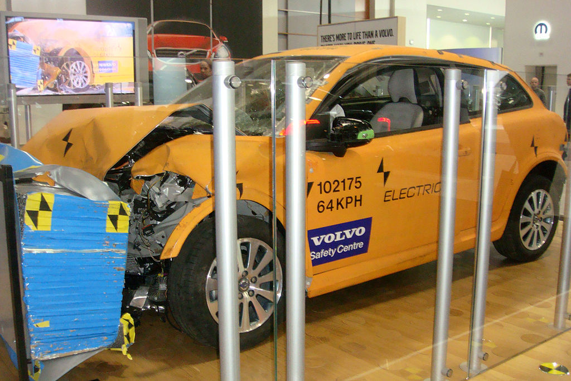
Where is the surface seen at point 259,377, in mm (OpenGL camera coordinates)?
(-92, -646, -1952)

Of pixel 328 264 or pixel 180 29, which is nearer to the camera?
pixel 328 264

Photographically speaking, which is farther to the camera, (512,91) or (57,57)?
(512,91)

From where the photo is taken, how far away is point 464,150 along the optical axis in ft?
7.97

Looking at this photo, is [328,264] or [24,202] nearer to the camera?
[24,202]

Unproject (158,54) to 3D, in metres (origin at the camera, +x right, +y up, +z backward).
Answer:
(-2.27, 2.43, -10.09)

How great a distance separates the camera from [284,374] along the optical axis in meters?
1.96

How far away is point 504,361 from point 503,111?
120 cm

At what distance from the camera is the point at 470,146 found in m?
2.47

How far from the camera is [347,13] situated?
1358cm

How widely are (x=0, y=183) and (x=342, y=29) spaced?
834 cm

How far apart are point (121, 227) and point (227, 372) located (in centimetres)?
65

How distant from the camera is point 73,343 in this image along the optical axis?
2.06 m

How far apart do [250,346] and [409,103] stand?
1557 mm

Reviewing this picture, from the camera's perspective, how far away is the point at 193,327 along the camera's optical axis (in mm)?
2395

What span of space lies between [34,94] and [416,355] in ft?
6.17

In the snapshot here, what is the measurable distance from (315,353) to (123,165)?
1190 millimetres

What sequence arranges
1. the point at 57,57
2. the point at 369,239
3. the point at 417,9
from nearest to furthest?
the point at 57,57, the point at 369,239, the point at 417,9

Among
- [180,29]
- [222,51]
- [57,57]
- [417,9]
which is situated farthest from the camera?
[417,9]

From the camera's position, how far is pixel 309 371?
2129mm

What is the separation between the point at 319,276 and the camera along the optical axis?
244cm

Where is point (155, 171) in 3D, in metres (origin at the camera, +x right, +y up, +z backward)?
(-0.56, 0.08, -2.43)

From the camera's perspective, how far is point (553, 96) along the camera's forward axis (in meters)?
3.13
